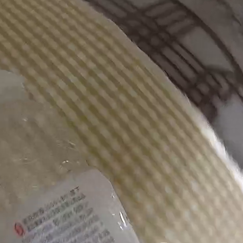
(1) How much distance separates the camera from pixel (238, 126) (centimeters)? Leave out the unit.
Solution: 20.0
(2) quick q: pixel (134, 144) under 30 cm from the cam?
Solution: Yes.
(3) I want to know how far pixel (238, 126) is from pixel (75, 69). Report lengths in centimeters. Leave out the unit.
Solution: 14.2
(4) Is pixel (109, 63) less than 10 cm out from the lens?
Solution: No.
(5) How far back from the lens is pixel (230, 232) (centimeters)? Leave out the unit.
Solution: 15.5
